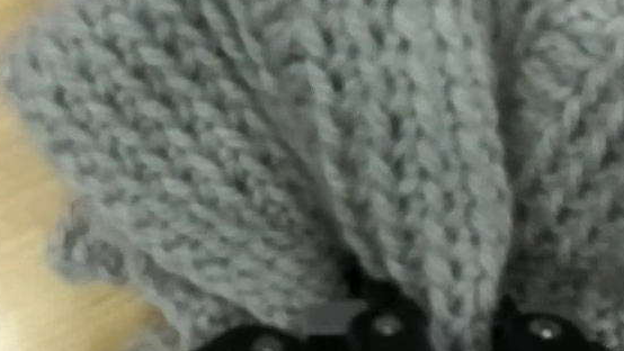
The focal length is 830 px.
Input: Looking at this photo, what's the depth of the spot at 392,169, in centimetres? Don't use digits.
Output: thirteen centimetres
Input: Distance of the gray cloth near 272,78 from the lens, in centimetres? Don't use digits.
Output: thirteen centimetres
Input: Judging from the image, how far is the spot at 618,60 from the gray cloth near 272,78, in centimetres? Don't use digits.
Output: five centimetres
